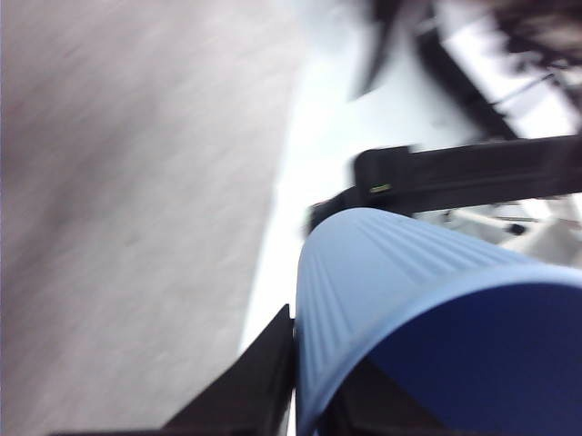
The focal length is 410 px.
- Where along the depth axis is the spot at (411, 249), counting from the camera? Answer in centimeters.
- 9.8 centimeters
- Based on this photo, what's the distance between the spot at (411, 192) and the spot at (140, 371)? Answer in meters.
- 0.288 meters
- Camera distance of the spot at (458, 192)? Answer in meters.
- 0.416 meters
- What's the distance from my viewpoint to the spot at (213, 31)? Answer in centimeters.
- 56.3 centimeters
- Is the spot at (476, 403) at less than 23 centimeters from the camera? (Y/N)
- Y
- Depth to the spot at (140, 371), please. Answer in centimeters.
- 30.9 centimeters
